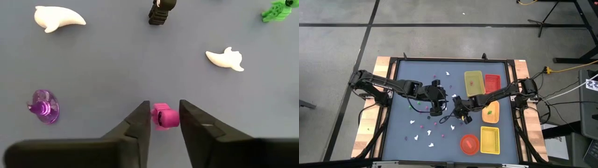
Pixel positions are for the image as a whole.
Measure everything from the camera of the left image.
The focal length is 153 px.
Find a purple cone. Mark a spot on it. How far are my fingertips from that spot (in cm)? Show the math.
Where the fingertips would meet: at (163, 109), depth ~ 10.9 cm
Purple cone: at (44, 107), depth ~ 10.3 cm
Ahead = object depth - fingertip depth = 10.3 - 10.9 = -0.6 cm
Right of the fingertips ~ -8.2 cm
Down from the fingertips ~ -0.3 cm
Total distance = sqrt(ahead**2 + right**2 + down**2) = sqrt((-0.6)**2 + (-8.2)**2 + (-0.3)**2) = 8.2 cm
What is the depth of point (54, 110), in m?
0.106
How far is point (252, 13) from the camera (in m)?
0.161
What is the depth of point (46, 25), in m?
0.103
